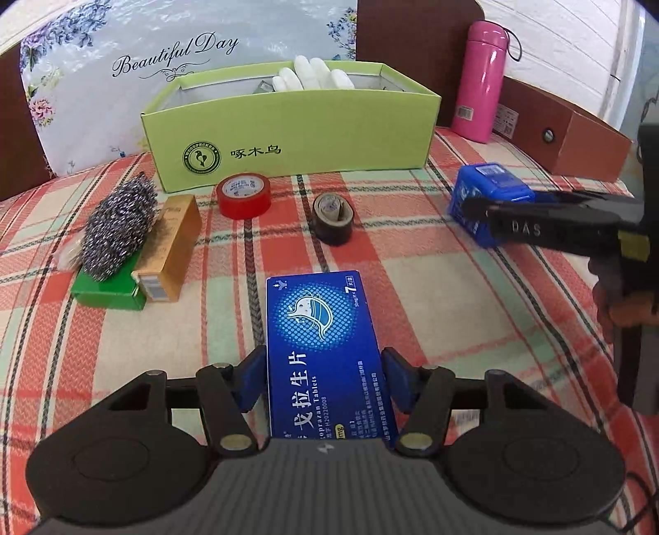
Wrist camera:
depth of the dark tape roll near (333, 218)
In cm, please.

Its depth is about 22.5 cm.

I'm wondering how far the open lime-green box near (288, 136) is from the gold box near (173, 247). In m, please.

The distance is about 0.147 m.

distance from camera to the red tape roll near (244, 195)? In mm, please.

Roughly 238 mm from the viewpoint.

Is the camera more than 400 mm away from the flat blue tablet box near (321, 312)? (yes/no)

no

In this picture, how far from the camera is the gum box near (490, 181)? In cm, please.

The gum box near (490, 181) sits about 21.7 cm away.

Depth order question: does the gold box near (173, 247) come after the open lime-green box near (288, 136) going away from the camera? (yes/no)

no

